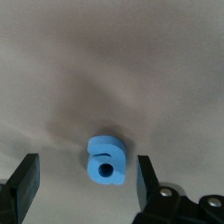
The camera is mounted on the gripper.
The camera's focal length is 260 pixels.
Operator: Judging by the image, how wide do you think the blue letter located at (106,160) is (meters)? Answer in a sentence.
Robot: To grasp the blue letter located at (106,160), the gripper must open about 0.023m.
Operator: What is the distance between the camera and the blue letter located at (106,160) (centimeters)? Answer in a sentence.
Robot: The blue letter located at (106,160) appears at a camera distance of 15.6cm.
